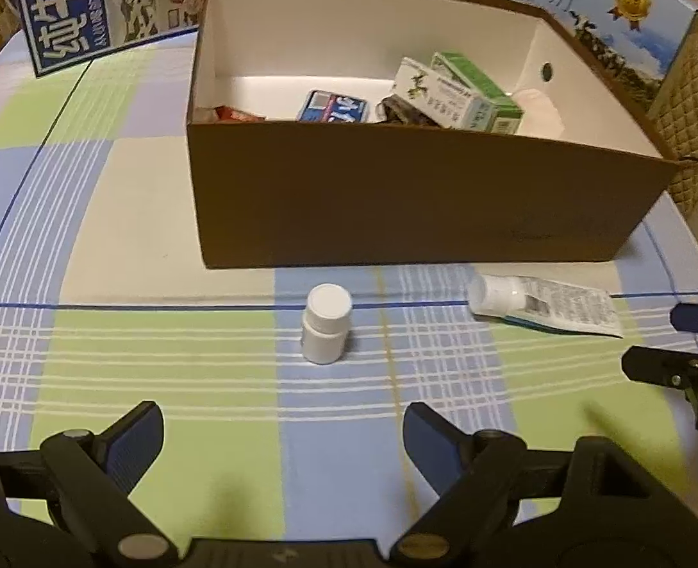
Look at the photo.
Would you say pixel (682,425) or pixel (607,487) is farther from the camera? Pixel (682,425) is the farther one.
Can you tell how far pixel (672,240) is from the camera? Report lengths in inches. Roughly 16.6 in from the viewpoint.
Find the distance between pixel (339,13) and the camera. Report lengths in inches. 15.9 in from the camera.
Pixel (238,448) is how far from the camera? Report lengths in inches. That's 9.7 in.
